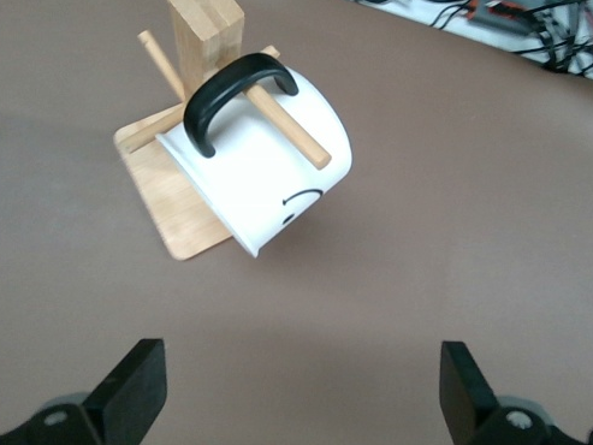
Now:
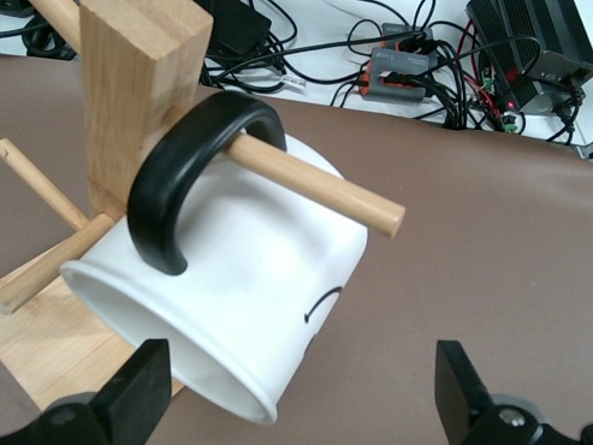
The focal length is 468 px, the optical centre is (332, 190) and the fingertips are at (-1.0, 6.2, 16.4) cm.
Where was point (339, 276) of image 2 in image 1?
[323, 182]
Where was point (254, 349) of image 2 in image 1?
[243, 211]
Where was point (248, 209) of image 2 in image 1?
[262, 128]
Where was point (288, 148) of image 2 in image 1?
[298, 92]
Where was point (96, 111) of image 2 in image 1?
[181, 49]
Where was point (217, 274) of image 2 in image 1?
[231, 163]
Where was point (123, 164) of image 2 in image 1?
[196, 80]
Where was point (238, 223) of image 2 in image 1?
[253, 134]
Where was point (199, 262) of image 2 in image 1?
[222, 153]
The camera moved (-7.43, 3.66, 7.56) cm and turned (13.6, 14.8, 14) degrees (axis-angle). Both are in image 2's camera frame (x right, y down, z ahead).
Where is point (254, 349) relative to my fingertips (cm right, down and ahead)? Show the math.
Same point in image 1: (243, 211)
Lens distortion: small
Corrected for the turn = (243, 211) rotated by (-13.6, -14.8, -14) degrees = (125, 373)
Parallax in x = 125 − 254 = -129 px
Pixels from centre = 125 − 332 = -207 px
Depth = (focal length × move right − pixels from centre × move ahead) ÷ parallax = (468 × (-7.43) − (-207) × 7.56) ÷ (-129) = (-3477.24 − (-1564.92)) ÷ (-129) = -1912.32 ÷ (-129) = 14.8 cm
Right of the camera = (x − centre x) × depth ÷ focal length = (254 − 332) × 14.8 ÷ 468 = -2.5 cm
Down from the camera = (y − centre y) × depth ÷ focal length = (349 − 190) × 14.8 ÷ 468 = 5.0 cm
From the fingertips = (right, down, depth) − fingertips = (-2.5, 5.0, 14.8) − (-1.0, 6.2, 16.4) = (-1.5, -1.2, -1.6) cm
Is that point where the fingertips would close? maybe
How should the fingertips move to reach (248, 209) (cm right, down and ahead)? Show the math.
Same point in image 1: (262, 128)
Lens distortion: small
Corrected for the turn = (262, 128) rotated by (-13.6, -14.8, -14) degrees = (131, 275)
Parallax in x = 131 − 248 = -117 px
Pixels from centre = 131 − 332 = -201 px
Depth = (focal length × move right − pixels from centre × move ahead) ÷ parallax = (468 × (-7.43) − (-201) × 7.56) ÷ (-117) = (-3477.24 − (-1519.56)) ÷ (-117) = -1957.68 ÷ (-117) = 16.7 cm
Right of the camera = (x − centre x) × depth ÷ focal length = (248 − 332) × 16.7 ÷ 468 = -3.0 cm
Down from the camera = (y − centre y) × depth ÷ focal length = (209 − 190) × 16.7 ÷ 468 = 0.7 cm
From the fingertips = (right, down, depth) − fingertips = (-3.0, 0.7, 16.7) − (-1.0, 6.2, 16.4) = (-2.0, -5.5, 0.3) cm
Is that point where the fingertips would close? no
